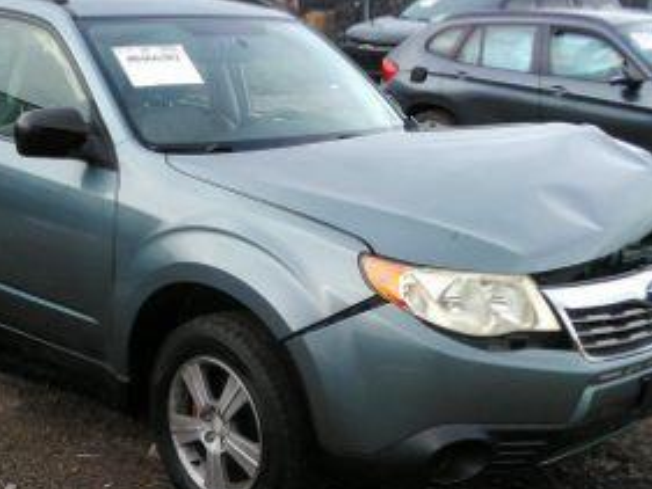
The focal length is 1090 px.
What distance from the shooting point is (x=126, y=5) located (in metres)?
4.31

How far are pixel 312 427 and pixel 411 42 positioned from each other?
7.23 meters

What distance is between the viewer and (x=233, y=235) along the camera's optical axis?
333cm

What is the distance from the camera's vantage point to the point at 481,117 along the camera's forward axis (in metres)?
9.17

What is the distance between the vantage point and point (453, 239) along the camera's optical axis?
10.3ft

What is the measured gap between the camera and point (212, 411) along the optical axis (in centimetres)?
346

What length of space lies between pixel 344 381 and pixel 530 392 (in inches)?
19.9

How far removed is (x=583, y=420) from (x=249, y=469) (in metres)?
1.00

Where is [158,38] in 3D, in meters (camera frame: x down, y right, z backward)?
(-0.79, -0.64, -4.17)

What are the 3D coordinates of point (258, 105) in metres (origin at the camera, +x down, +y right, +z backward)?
(-0.53, -0.26, -4.19)

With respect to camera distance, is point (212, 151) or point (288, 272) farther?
point (212, 151)

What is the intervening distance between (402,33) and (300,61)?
347 inches

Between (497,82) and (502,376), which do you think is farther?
(497,82)

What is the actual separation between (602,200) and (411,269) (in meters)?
0.84

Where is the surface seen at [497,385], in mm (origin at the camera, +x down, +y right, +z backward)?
(387, 463, -3015)

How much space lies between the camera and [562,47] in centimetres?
897

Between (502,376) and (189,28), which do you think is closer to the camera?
(502,376)

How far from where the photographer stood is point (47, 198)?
3.85 metres

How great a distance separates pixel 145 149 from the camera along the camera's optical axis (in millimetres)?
3673

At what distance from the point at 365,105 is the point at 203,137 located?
941mm

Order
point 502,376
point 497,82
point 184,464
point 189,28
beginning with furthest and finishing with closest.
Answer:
point 497,82, point 189,28, point 184,464, point 502,376

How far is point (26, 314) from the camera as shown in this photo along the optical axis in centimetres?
403

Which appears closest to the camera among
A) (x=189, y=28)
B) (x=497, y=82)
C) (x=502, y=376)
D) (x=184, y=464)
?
(x=502, y=376)
